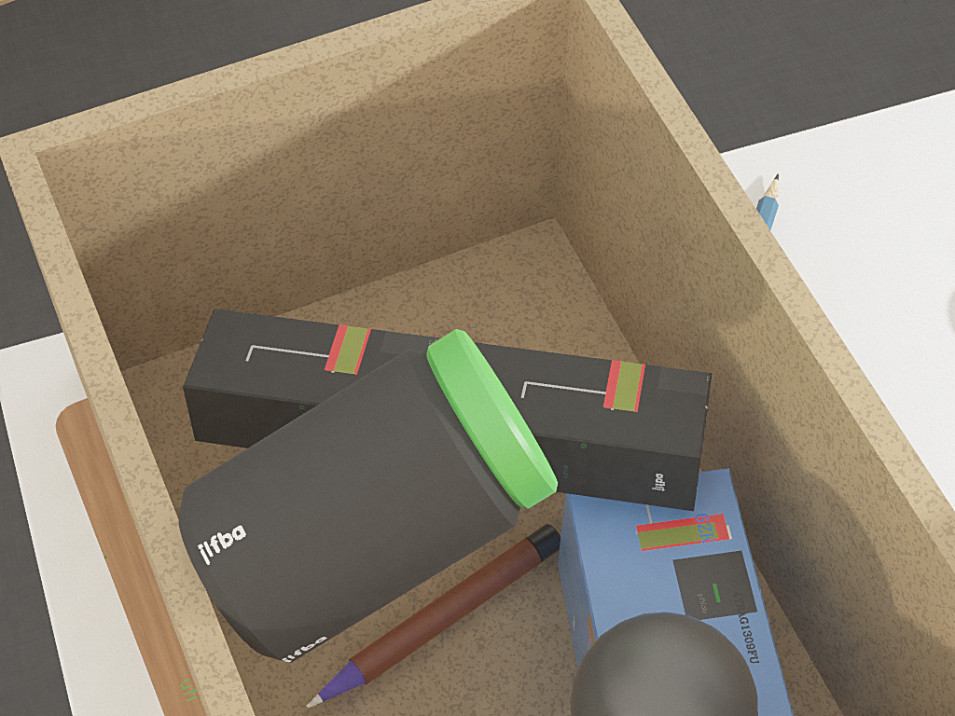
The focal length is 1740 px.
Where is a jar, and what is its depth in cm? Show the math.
Location: (363, 498)
Edge pixels: (208, 593), (514, 405)
Size in pixels = sqrt((514 - 208)**2 + (593 - 405)**2) = 359 px
Physical size ~ 12.0 cm
Depth = focal length * physical size / size in pixels = 1740 * 12.0 / 359 = 58.2 cm
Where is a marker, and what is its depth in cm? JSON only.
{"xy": [443, 612], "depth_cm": 74.7}
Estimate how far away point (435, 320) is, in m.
0.84
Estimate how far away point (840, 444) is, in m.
0.64
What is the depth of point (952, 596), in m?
0.60
